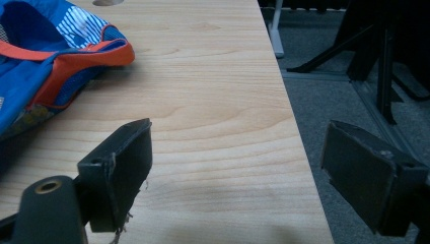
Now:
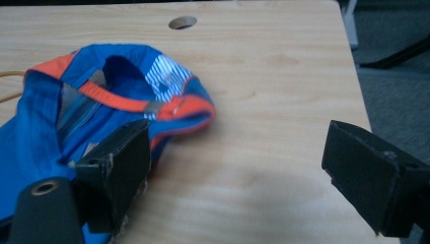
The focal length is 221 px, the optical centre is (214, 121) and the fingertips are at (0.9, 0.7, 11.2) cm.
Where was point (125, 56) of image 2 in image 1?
[29, 3]
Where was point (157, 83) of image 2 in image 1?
[71, 34]
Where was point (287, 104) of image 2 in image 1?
[208, 55]
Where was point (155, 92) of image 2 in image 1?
[69, 43]
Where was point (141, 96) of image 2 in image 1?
[54, 51]
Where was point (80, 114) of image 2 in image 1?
out of view
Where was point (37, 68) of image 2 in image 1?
out of view
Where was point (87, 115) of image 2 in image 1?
out of view
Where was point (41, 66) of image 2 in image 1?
out of view
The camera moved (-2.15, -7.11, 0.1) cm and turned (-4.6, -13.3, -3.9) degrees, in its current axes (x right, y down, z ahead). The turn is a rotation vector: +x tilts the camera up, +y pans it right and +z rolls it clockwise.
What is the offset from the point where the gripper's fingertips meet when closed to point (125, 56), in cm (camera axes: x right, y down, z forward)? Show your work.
Match in image 1: (29, 3)
Lens distortion: small
Without the rotation = (29, 3) rotated by (4.6, 13.3, 3.9) degrees = (105, -11)
Disparity in y = -11 - 56 = -67 px
Pixels from centre = -11 - 121 = -132 px
Depth = (focal length × move down - pixels from centre × move ahead) / disparity = (221 × (-7.11) - (-132) × 0.1) / (-67) = (-1571.31 - (-13.2)) / (-67) = -1558.11 / (-67) = 23.3 cm
Right of the camera = (x - centre x) × depth / focal length = (125 - 214) × 23.3 / 221 = -9.4 cm
Down from the camera = (y - centre y) × depth / focal length = (56 - 121) × 23.3 / 221 = -6.9 cm
From the fingertips = (right, down, depth) - fingertips = (-9.4, -6.9, 23.3) - (0.9, 0.7, 11.2) = (-10.3, -7.6, 12.1) cm
Would closing now pinch that exact spot? no
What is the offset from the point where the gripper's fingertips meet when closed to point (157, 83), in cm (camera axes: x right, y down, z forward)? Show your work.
Match in image 1: (71, 34)
Lens distortion: small
Without the rotation = (71, 34) rotated by (4.6, 13.3, 3.9) degrees = (138, 16)
Disparity in y = 16 - 83 = -67 px
Pixels from centre = 16 - 121 = -105 px
Depth = (focal length × move down - pixels from centre × move ahead) / disparity = (221 × (-7.11) - (-105) × 0.1) / (-67) = (-1571.31 - (-10.5)) / (-67) = -1560.81 / (-67) = 23.3 cm
Right of the camera = (x - centre x) × depth / focal length = (157 - 214) × 23.3 / 221 = -6.0 cm
Down from the camera = (y - centre y) × depth / focal length = (83 - 121) × 23.3 / 221 = -4.0 cm
From the fingertips = (right, down, depth) - fingertips = (-6.0, -4.0, 23.3) - (0.9, 0.7, 11.2) = (-6.9, -4.7, 12.1) cm
Would closing now pinch that exact spot? no
